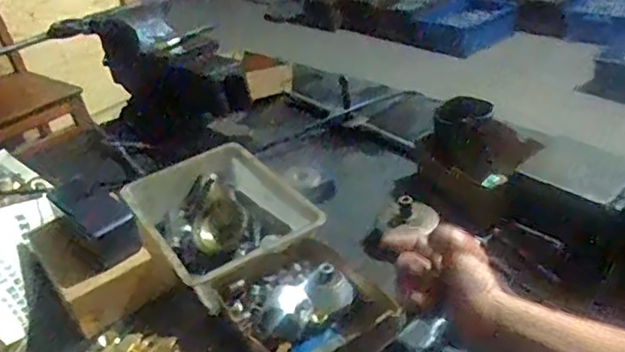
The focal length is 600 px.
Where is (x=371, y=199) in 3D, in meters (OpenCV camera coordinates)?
(0.079, 0.032, 0.796)

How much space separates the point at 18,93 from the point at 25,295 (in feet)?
4.587

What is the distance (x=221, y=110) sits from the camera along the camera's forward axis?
1054 mm

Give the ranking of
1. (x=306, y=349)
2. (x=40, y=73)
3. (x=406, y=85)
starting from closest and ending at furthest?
(x=306, y=349), (x=406, y=85), (x=40, y=73)

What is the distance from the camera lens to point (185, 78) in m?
1.029

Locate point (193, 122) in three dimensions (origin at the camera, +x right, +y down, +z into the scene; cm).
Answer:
(-21.5, -9.6, 107.5)

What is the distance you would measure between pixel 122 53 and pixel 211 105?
17.9 cm

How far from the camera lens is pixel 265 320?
60.2 centimetres

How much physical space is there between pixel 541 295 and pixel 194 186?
0.468m

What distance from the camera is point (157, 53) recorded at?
39.99 inches

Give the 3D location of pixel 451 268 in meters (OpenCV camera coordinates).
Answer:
(0.111, 0.075, 0.479)

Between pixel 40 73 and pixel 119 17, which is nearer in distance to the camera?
pixel 119 17

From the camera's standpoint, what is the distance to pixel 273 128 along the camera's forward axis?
1047 millimetres

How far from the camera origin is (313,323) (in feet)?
1.976

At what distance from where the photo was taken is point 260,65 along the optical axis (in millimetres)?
1071

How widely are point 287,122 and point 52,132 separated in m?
1.112

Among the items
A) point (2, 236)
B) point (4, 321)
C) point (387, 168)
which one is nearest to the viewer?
point (4, 321)

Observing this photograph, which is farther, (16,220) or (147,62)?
(147,62)

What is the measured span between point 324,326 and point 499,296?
8.16 inches

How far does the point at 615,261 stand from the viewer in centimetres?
58.0

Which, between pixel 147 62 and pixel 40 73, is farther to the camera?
pixel 40 73

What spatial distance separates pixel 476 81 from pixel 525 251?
0.505 m

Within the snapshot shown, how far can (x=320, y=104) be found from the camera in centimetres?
109.3
